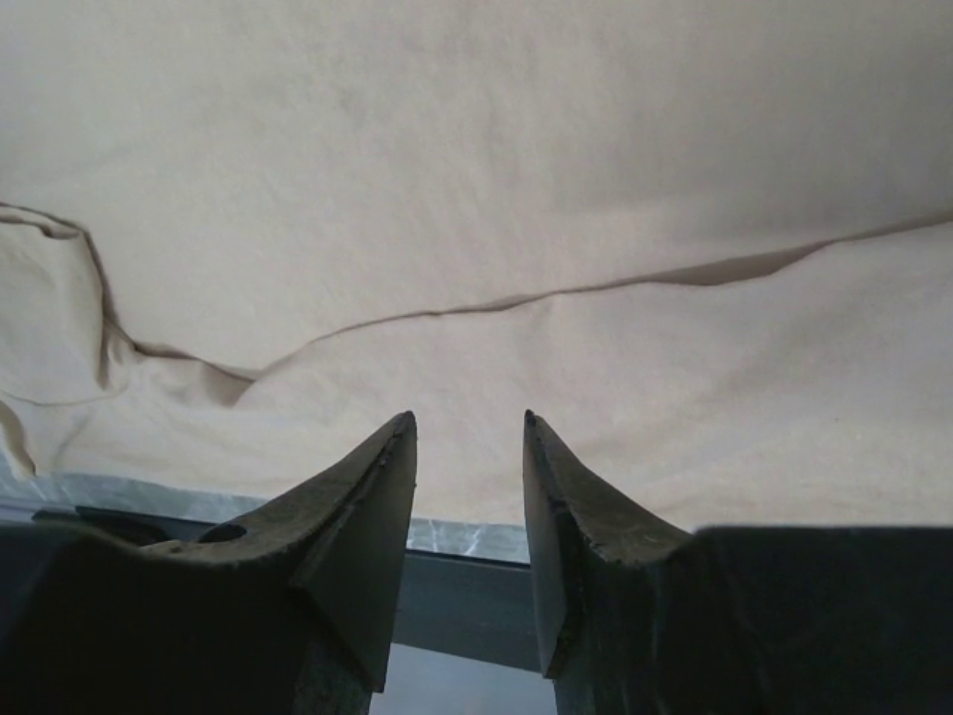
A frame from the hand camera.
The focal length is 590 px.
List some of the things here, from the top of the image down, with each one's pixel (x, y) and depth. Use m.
- beige cloth: [253, 182]; 0.223 m
- beige cloth: [819, 388]; 0.193 m

